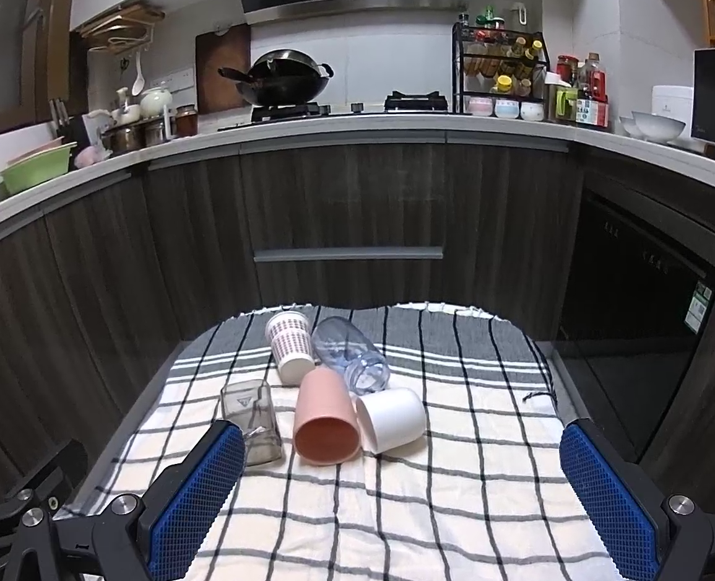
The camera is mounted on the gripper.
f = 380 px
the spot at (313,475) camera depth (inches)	15.3
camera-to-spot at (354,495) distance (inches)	14.2
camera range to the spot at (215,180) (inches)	43.4
